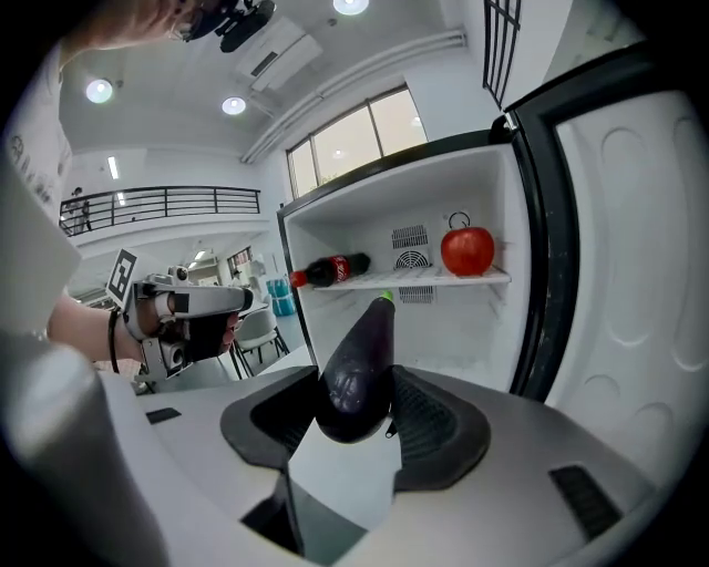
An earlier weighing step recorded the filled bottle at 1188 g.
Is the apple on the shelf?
Yes, it is.
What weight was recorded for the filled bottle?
The recorded weight was 1188 g.
What depth does the camera see the cola bottle at pixel (328, 269) at (centimetres)? Tell me briefly.
About 32.9 cm.
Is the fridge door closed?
No, the fridge door is open.
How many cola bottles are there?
There is one cola bottle.
Find the distance between pixel (328, 207) and the camera. I need it in centimetres. Tell me briefly.
Looks like 28.2 cm.
